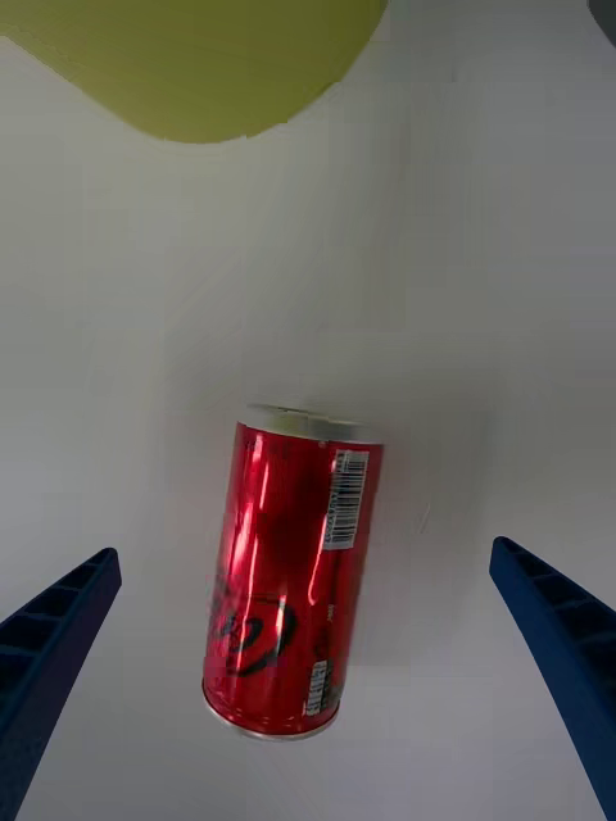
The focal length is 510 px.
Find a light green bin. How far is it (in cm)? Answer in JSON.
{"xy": [191, 66], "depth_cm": 19.3}
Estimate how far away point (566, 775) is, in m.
0.189
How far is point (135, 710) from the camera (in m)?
0.230
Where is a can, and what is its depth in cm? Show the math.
Pixel: (294, 571)
Opposite edges: (267, 736), (313, 414)
Span in the image = √((313 - 267)² + (736 - 414)²) = 325 px
Actual span ≈ 10.5 cm
Depth = focal length · actual span / span in the image = 510 · 10.5 / 325 = 16.5 cm
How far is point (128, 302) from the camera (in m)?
0.225
